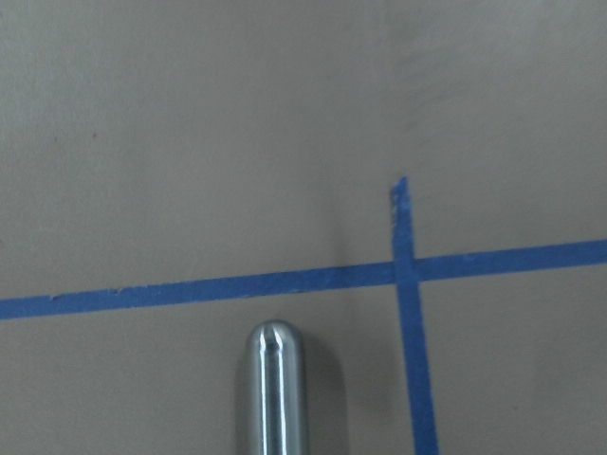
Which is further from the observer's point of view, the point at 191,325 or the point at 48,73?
the point at 48,73

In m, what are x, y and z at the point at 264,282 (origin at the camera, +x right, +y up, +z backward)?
(-0.018, -0.024, -0.198)

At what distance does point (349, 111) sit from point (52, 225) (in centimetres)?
15.4

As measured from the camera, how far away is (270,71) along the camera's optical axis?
21.1cm

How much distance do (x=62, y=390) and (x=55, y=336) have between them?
2.5 cm

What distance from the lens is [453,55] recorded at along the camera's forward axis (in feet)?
0.656

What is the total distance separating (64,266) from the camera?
8.37 inches

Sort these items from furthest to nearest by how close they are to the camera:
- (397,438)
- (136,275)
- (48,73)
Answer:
1. (48,73)
2. (136,275)
3. (397,438)

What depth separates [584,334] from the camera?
0.179 m

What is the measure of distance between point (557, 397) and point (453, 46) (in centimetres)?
15.7

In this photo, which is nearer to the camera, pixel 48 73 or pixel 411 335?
pixel 411 335

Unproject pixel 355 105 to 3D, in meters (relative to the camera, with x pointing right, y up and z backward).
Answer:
(0.024, 0.057, -0.203)

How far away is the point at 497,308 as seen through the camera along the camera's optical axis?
184 millimetres

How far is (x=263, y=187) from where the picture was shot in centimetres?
20.4

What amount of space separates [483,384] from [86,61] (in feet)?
0.795

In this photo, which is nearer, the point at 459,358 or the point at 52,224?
the point at 459,358

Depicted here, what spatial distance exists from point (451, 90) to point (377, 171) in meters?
0.049

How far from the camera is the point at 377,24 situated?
0.677 feet

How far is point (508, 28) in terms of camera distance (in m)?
0.198

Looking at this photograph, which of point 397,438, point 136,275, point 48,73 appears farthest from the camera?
point 48,73

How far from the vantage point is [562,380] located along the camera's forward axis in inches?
7.00

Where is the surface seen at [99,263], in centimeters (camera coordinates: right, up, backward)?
(-9.8, -1.6, -21.1)

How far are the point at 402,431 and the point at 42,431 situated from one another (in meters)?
0.165
